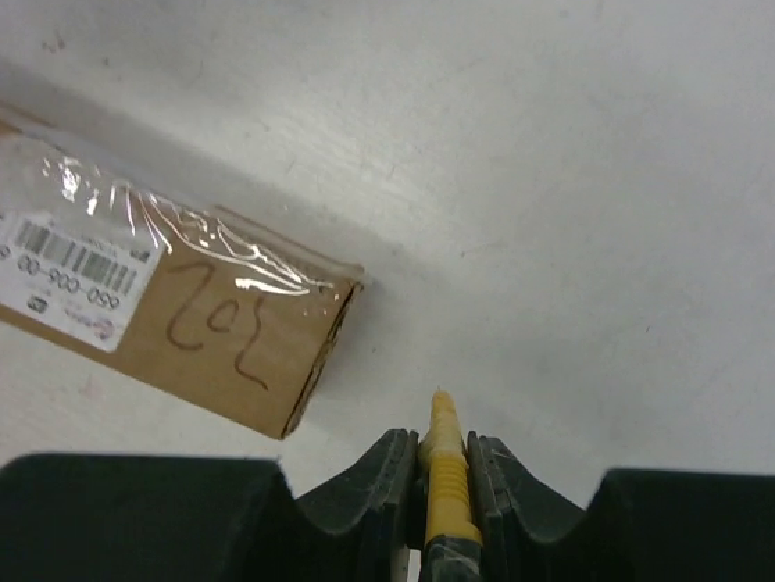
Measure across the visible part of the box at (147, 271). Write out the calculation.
Real size: about 7.1 cm
Edge pixels: (106, 364), (179, 203)
Apparent size = sqrt((179 - 106)^2 + (364 - 203)^2) = 177 px
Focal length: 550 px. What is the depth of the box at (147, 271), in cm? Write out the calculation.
Depth = focal length * real size / apparent size = 550 * 7.1 / 177 = 22.1 cm
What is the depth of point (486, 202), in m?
0.29
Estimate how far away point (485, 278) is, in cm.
29.4
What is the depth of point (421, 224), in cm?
28.9
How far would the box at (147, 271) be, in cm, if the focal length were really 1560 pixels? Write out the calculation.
Depth = focal length * real size / apparent size = 1560 * 7.1 / 177 = 62.6 cm
